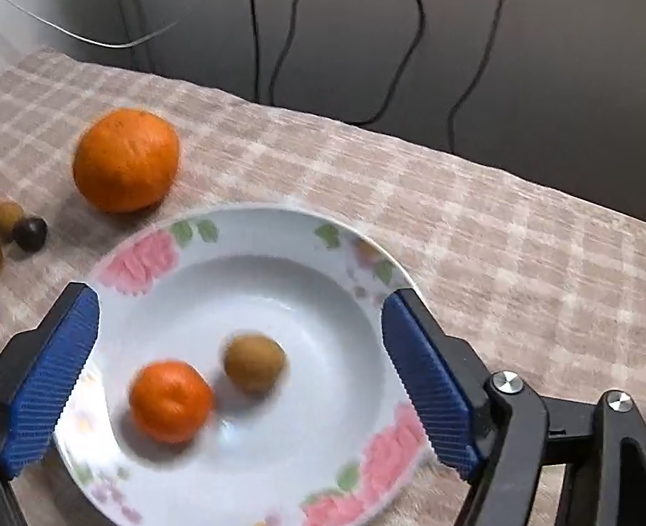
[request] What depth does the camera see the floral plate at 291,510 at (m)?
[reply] about 0.157 m
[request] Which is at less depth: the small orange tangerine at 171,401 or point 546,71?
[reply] the small orange tangerine at 171,401
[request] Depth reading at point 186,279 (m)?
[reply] about 0.222 m
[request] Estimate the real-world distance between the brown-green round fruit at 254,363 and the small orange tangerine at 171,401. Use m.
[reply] about 0.039 m
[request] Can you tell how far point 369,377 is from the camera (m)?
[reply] about 0.198 m
